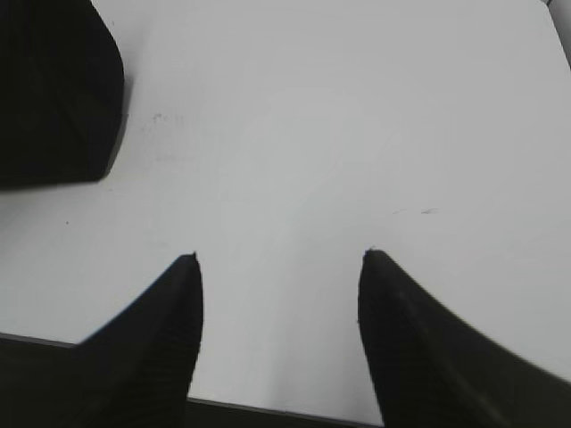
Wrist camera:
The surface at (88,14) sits 37.6 cm from the camera.
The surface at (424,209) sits 39.6 cm from the camera.
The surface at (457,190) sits 40.5 cm from the camera.
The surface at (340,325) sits 34.4 cm from the camera.
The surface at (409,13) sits 54.6 cm from the camera.
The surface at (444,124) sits 44.8 cm from the camera.
